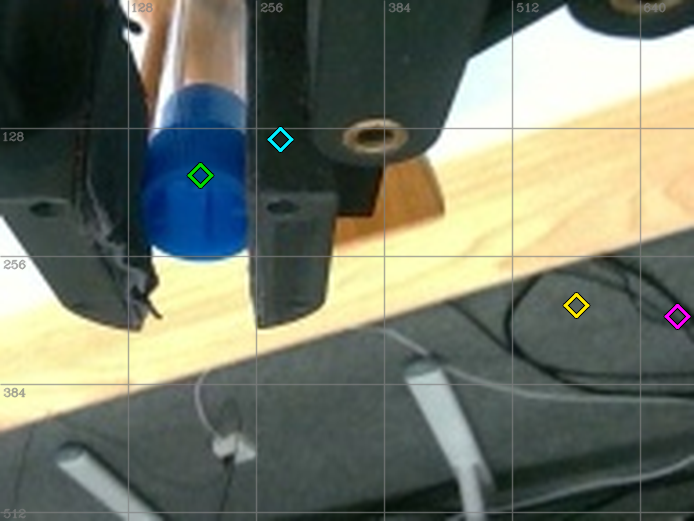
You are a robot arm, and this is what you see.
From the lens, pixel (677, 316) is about 1.38 m away.
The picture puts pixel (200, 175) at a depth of 0.09 m.
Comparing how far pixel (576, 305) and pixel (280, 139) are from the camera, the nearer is pixel (280, 139).
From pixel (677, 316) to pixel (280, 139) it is 1.42 m.
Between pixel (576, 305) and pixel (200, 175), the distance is 1.32 m.
